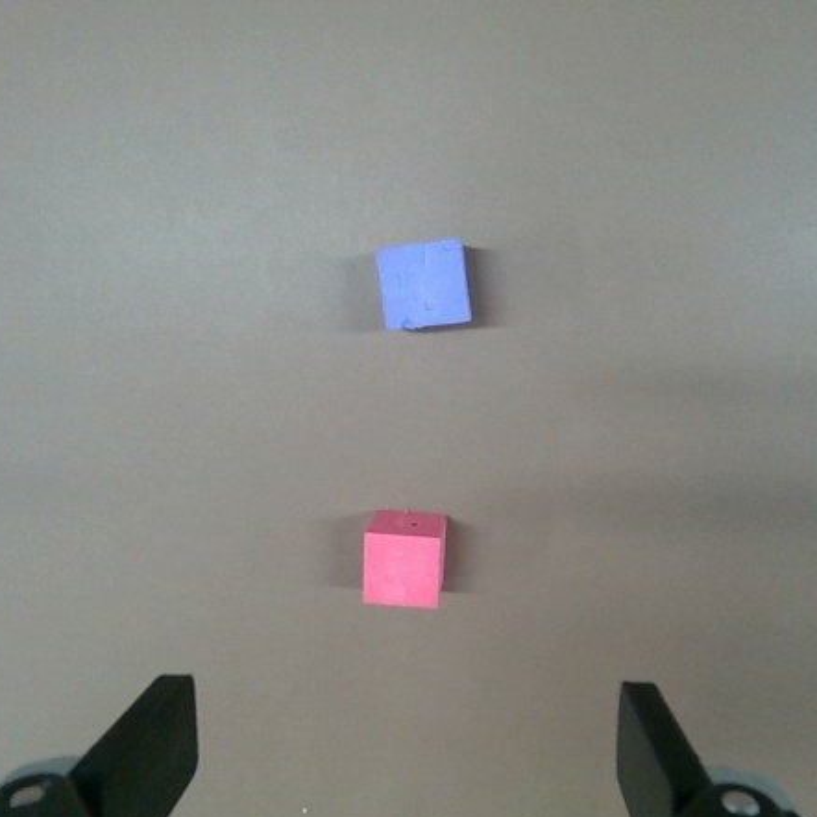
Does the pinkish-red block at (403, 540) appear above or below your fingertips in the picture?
above
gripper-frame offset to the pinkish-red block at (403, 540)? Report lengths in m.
0.028 m to the left, 0.041 m down, 0.388 m forward
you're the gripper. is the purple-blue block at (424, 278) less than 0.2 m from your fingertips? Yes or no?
no
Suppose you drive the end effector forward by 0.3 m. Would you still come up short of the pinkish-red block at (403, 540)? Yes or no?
yes
